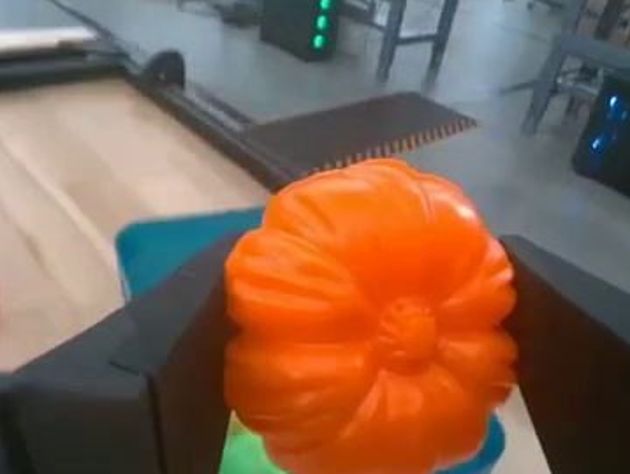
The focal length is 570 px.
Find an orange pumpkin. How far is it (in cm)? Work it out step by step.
Location: (372, 325)
Opposite edges: (233, 325), (504, 325)
Size in pixels = 504 - 233 = 271 px
Real size ≈ 4.2 cm
Depth = focal length · real size / size in pixels = 570 · 4.2 / 271 = 8.8 cm
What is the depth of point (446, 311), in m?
0.084
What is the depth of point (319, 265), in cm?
8.3
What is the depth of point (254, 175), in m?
0.510
